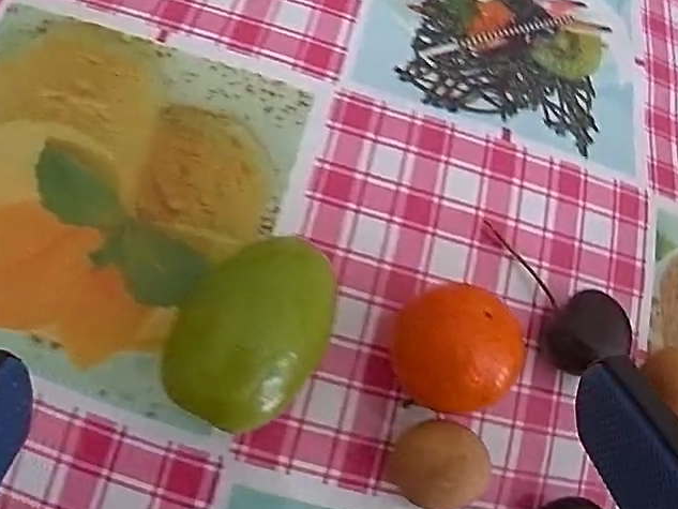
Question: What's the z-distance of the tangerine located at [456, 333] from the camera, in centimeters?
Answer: Approximately 16.0cm

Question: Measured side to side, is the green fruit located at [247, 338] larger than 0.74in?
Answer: Yes

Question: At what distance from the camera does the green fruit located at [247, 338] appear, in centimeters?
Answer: Approximately 15.0cm

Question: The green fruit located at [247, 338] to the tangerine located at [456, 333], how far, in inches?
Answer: Approximately 2.1in

